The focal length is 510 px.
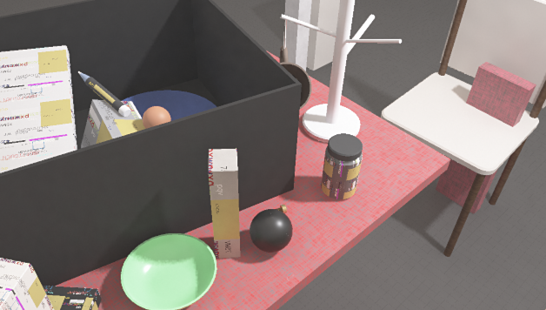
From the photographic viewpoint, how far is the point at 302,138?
1.00m

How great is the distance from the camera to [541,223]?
2037mm

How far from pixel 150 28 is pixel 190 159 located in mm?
403

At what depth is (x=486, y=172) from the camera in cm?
160.0

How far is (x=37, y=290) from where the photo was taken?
539 millimetres

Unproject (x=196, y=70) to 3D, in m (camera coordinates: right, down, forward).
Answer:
(-0.167, -0.184, 1.124)

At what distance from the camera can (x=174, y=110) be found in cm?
103.9

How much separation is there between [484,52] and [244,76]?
4.141 ft

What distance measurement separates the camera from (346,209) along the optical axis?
858 mm

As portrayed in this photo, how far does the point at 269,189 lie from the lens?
85.4cm

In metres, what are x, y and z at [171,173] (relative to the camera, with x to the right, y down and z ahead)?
(-0.143, 0.027, 0.719)

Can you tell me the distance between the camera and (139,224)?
74.6cm

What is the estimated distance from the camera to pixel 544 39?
1664 mm

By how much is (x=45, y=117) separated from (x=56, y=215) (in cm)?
17.6

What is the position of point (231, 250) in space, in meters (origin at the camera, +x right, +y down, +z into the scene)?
(-0.063, 0.144, 0.765)

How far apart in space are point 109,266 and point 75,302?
8.8 cm
